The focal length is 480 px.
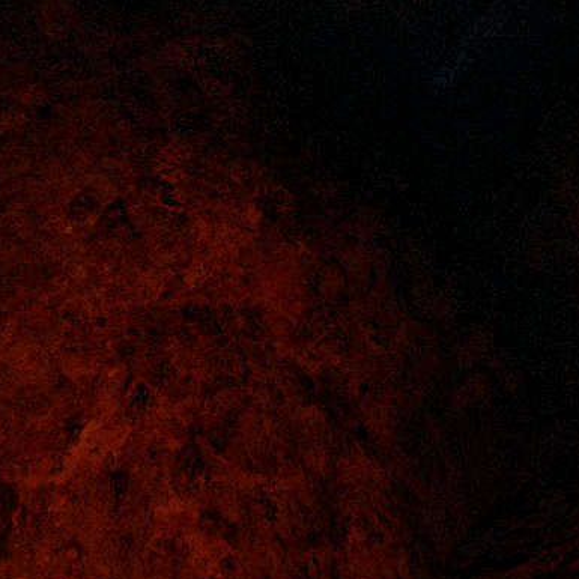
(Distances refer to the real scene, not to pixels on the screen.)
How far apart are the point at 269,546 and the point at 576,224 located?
88.9 inches

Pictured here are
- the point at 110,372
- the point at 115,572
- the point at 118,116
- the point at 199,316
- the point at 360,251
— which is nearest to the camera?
the point at 115,572

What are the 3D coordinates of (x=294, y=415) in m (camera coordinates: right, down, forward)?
(0.00, 0.57, 2.40)

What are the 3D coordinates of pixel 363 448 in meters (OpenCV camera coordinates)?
(0.33, 0.73, 2.48)

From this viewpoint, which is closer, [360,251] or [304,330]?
[304,330]

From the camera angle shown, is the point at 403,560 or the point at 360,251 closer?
the point at 403,560

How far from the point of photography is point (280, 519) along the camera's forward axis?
2.16 m

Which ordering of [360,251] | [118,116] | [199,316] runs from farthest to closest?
[360,251] > [118,116] > [199,316]

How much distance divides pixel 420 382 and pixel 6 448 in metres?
1.99

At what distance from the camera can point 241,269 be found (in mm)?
2405

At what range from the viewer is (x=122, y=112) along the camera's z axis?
2454 millimetres

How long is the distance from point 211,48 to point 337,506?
2.58 metres

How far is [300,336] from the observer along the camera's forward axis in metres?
2.50

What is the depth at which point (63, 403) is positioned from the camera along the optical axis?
6.52ft

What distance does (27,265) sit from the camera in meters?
2.10

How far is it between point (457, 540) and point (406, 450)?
40cm

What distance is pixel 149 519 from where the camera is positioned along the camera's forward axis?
1993mm

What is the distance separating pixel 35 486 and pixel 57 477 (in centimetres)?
8

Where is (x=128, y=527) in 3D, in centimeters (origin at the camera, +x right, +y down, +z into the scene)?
(-63, 90, 196)

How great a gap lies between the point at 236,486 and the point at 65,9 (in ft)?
8.95

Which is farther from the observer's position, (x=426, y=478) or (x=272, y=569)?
(x=426, y=478)

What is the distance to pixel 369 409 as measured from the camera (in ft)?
8.44

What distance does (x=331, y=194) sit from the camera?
113 inches
